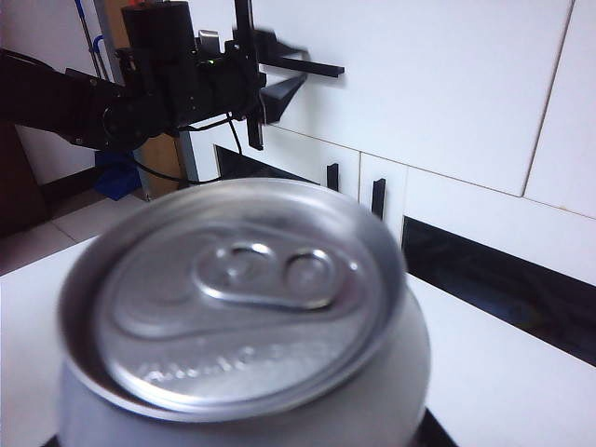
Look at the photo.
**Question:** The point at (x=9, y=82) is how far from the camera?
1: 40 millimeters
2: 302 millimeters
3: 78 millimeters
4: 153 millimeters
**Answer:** 2

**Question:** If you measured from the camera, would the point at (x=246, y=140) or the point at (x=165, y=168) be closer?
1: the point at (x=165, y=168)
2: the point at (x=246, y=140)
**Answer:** 2

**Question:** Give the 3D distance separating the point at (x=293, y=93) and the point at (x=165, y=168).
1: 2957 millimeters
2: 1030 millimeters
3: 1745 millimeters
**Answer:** 3

